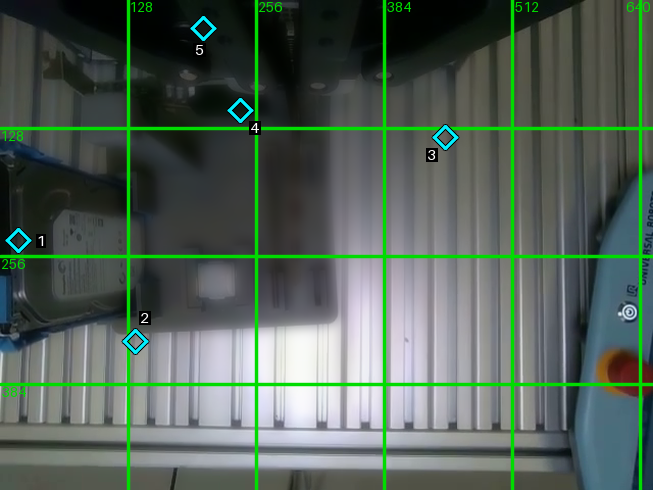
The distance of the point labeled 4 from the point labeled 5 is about 26.7 cm.
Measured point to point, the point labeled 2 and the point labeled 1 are 17.0 cm apart.
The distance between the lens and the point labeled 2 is 36.7 cm.
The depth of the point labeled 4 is 33.4 cm.
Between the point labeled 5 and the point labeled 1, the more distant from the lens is the point labeled 1.
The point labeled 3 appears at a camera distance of 37.3 cm.
